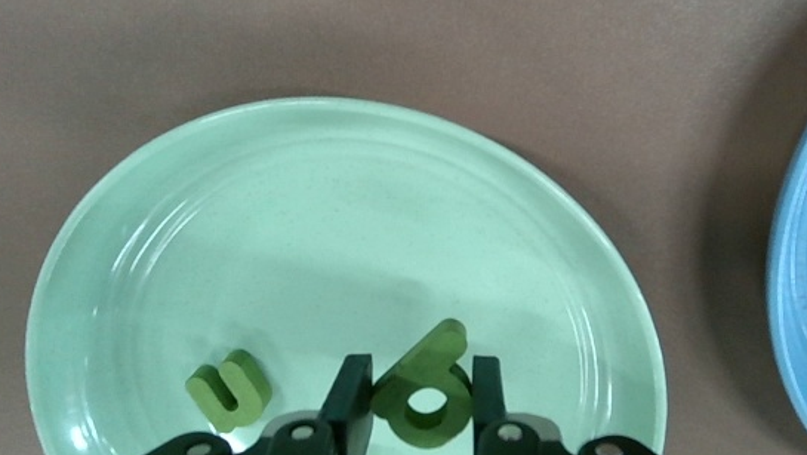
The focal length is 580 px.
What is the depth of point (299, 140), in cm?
16.9
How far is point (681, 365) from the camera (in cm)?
19.4
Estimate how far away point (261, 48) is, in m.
0.18
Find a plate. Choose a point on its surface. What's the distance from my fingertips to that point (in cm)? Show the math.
Where the fingertips would meet: pixel (420, 410), depth ≈ 16.4 cm
Plate: pixel (298, 231), depth ≈ 18.6 cm
Forward = object depth - fingertip depth = 18.6 - 16.4 = 2.2 cm
Right of the fingertips ≈ -4.1 cm
Down from the fingertips ≈ -5.0 cm
Distance = √(forward² + right² + down²) = √(2.2² + (-4.1)² + (-5.0)²) = 6.8 cm
